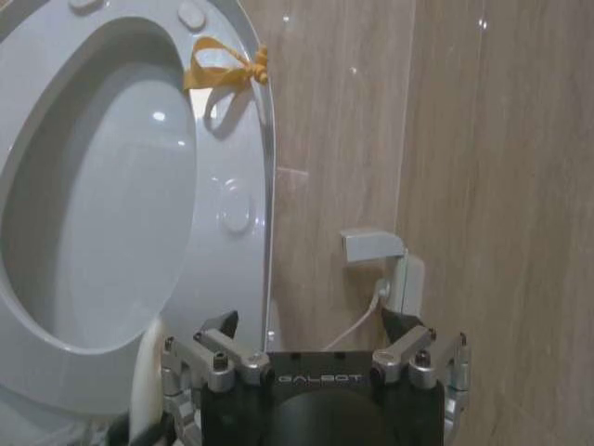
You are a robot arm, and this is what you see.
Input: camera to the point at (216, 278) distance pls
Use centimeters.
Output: about 31.4 cm
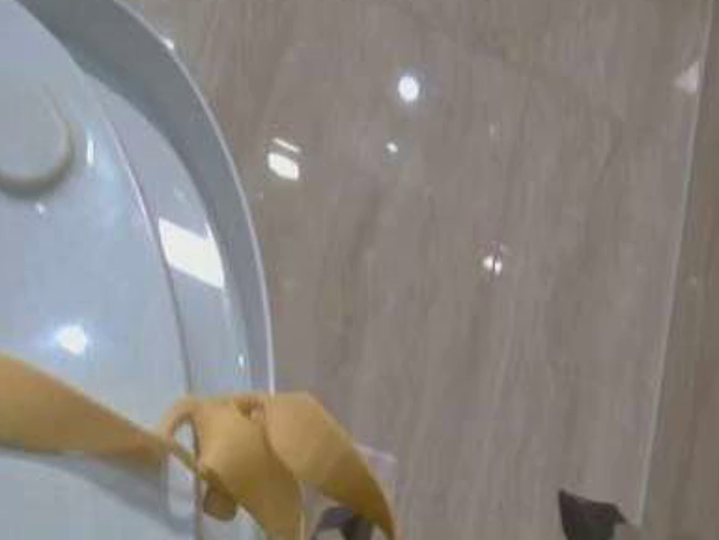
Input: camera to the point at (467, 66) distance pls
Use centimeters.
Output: about 61.1 cm
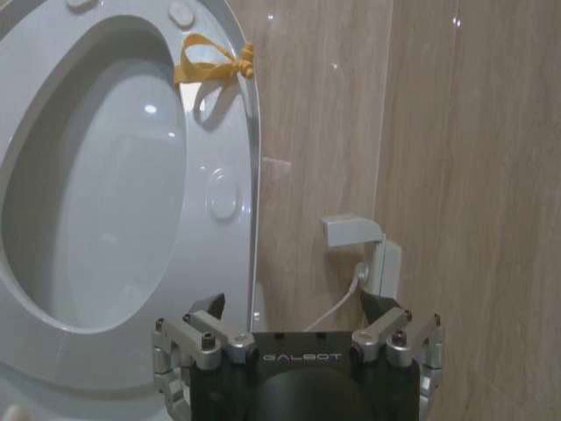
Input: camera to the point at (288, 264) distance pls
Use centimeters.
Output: about 67.5 cm
